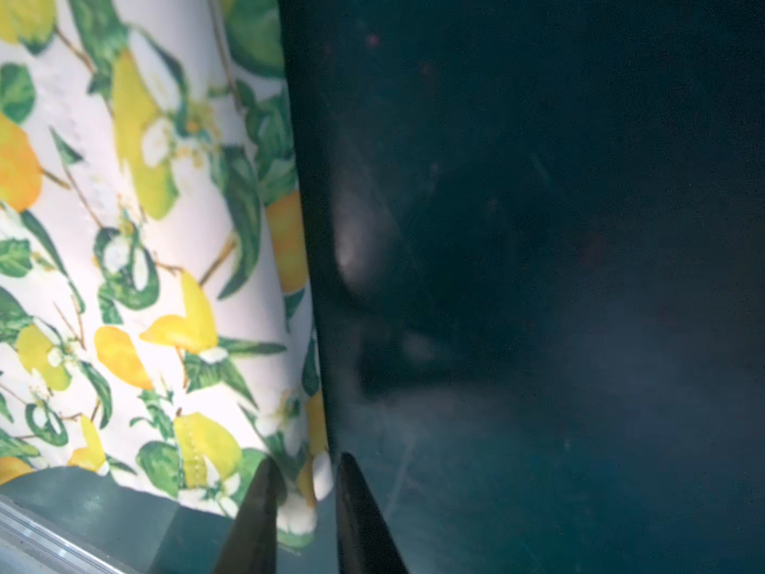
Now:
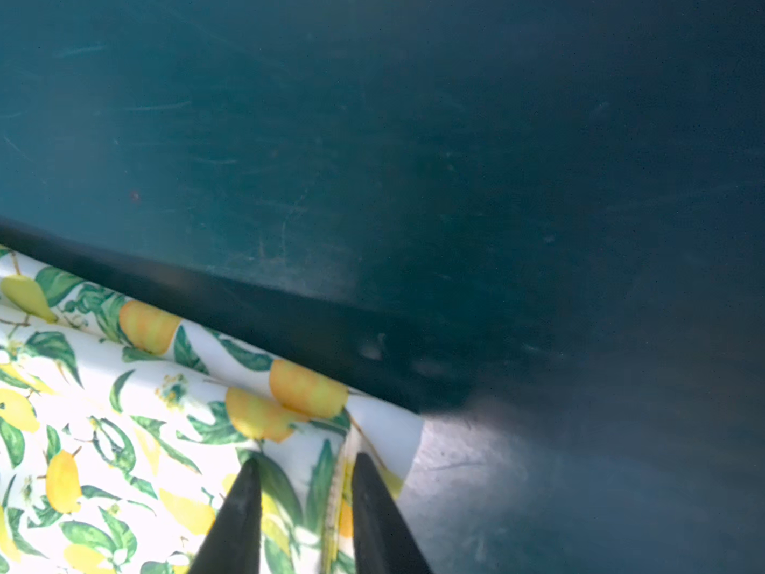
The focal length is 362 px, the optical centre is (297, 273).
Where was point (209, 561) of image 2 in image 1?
on the gripper
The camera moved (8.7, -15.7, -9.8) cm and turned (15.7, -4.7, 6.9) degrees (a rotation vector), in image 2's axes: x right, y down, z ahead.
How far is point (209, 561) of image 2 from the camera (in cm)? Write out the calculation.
Same point in image 1: it moves with the camera, so can't triangulate
Estimated depth ≈ 6.3 cm
